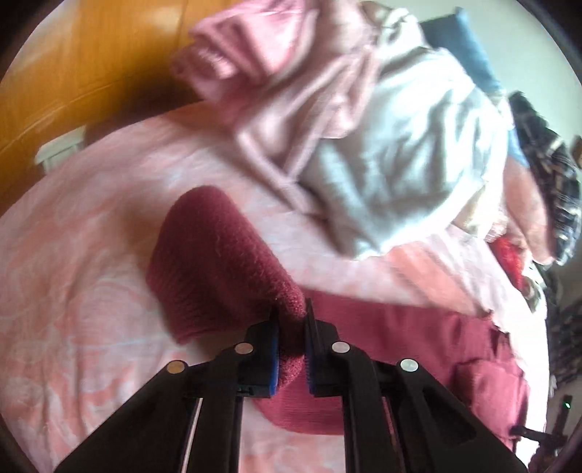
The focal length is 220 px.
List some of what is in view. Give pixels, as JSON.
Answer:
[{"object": "pink bedspread", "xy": [73, 291]}]

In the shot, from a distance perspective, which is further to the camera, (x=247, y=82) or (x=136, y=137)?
(x=136, y=137)

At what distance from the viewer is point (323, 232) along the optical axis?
12.03 inches

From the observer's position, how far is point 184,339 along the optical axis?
170mm

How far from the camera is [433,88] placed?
0.229 m

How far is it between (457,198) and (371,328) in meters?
0.210

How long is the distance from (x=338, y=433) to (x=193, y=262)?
0.192m

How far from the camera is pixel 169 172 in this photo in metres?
0.287

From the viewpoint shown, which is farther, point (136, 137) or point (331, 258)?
point (136, 137)

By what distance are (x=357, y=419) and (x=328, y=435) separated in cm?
16.6

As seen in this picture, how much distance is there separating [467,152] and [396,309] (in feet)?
0.836

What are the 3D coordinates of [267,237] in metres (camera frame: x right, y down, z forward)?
(-0.028, -0.012, 0.270)

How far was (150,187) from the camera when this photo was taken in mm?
261

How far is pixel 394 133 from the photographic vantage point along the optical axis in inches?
9.91

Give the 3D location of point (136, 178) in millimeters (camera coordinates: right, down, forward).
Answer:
(-228, -102, 263)

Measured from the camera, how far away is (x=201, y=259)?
12.7cm

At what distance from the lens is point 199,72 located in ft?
0.917
